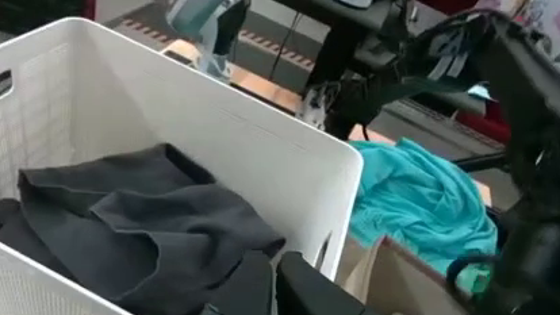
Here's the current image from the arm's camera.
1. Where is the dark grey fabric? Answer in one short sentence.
The dark grey fabric is inside the white basket.
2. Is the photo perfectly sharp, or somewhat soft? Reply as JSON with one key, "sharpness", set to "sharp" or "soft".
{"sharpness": "soft"}
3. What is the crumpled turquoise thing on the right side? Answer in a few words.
A piece of cloth or clothing
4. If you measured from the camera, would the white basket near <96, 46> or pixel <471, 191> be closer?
white basket near <96, 46>
